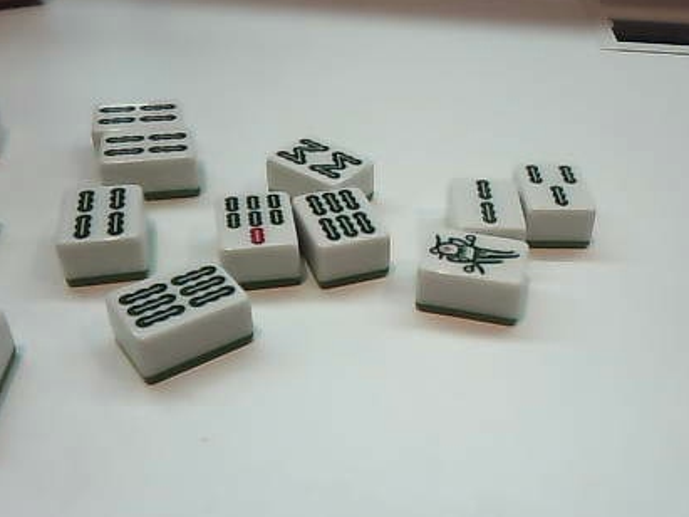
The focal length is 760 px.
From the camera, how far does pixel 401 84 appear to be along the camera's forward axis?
510 millimetres

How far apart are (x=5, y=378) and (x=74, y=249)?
0.060 meters

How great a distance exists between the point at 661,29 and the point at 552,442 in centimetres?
46.4

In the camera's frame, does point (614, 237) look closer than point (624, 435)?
No

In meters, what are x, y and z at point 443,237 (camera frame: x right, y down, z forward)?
(0.042, -0.009, 0.324)

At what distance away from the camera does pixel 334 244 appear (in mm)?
322

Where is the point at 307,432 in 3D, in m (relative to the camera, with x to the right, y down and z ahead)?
(-0.013, 0.060, 0.265)

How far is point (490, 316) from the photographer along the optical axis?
1.027ft

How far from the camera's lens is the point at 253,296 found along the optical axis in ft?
1.077

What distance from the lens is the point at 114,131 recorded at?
404mm

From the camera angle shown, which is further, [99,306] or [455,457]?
[99,306]

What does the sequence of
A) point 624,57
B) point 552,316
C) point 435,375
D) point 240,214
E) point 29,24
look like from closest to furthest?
point 435,375, point 552,316, point 240,214, point 624,57, point 29,24

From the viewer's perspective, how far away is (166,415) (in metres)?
0.273

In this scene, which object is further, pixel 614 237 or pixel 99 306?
pixel 614 237

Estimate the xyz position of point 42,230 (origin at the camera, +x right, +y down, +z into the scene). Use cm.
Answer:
(-13.8, -1.2, 37.1)

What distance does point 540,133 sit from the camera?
1.483 ft

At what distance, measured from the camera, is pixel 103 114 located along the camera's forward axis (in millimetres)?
420

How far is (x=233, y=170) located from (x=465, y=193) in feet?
0.434

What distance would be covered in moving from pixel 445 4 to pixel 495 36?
7.9 centimetres

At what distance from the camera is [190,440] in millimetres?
263

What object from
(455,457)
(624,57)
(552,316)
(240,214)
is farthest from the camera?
(624,57)

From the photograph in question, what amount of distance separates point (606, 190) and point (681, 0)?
326 mm

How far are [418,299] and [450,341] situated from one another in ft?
0.082
